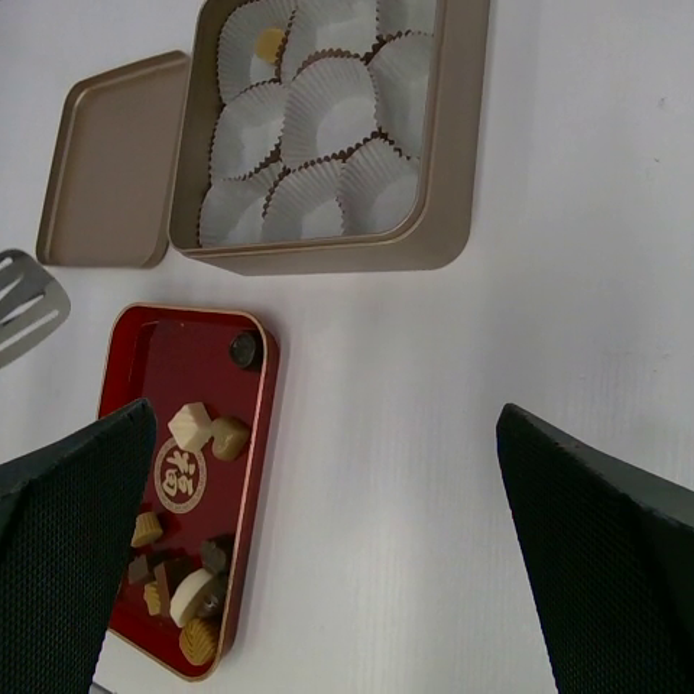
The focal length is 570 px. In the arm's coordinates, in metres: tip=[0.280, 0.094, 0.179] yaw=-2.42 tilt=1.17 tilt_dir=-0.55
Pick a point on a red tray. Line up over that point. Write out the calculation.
Red tray: pixel (169, 353)
Spot straight below the gripper: (515, 439)
Offset right in the picture ≈ -0.260 m
Offset up in the picture ≈ 0.070 m
Picture right, in the arm's axes = (cos(yaw), sin(yaw)) = (cos(-2.42), sin(-2.42)) = (-0.751, -0.661)
Picture up, in the arm's axes = (-sin(yaw), cos(yaw)) = (0.661, -0.751)
Move = offset right · picture right + offset up · picture up = -0.260 · (-0.751, -0.661) + 0.070 · (0.661, -0.751) = (0.242, 0.119) m
Target = tip + move = (0.280, 0.094) + (0.242, 0.119) = (0.522, 0.213) m
Distance to move = √(0.242² + 0.119²) = 0.270 m
Lined up before moving (within 0.02 m)? 0.270 ≥ 0.02, so no
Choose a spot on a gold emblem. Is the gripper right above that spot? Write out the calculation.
Gold emblem: pixel (180, 470)
Spot straight below the gripper: (515, 439)
Offset right in the picture ≈ -0.244 m
Offset up in the picture ≈ -0.018 m
Picture right, in the arm's axes = (cos(yaw), sin(yaw)) = (cos(-2.42), sin(-2.42)) = (-0.751, -0.661)
Picture up, in the arm's axes = (-sin(yaw), cos(yaw)) = (0.661, -0.751)
Move = offset right · picture right + offset up · picture up = -0.244 · (-0.751, -0.661) + (-0.018) · (0.661, -0.751) = (0.171, 0.175) m
Target = tip + move = (0.280, 0.094) + (0.171, 0.175) = (0.451, 0.269) m
Distance to move = √(0.171² + 0.175²) = 0.245 m
Lined up (within 0.02 m)? 0.245 ≥ 0.02, so no
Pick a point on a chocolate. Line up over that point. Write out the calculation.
Chocolate: pixel (219, 548)
Spot straight below the gripper: (515, 439)
Offset right in the picture ≈ -0.189 m
Offset up in the picture ≈ -0.067 m
Picture right, in the arm's axes = (cos(yaw), sin(yaw)) = (cos(-2.42), sin(-2.42)) = (-0.751, -0.661)
Picture up, in the arm's axes = (-sin(yaw), cos(yaw)) = (0.661, -0.751)
Move = offset right · picture right + offset up · picture up = -0.189 · (-0.751, -0.661) + (-0.067) · (0.661, -0.751) = (0.098, 0.175) m
Target = tip + move = (0.280, 0.094) + (0.098, 0.175) = (0.378, 0.269) m
Distance to move = √(0.098² + 0.175²) = 0.201 m
Lined up before moving (within 0.02 m)? 0.201 ≥ 0.02, so no
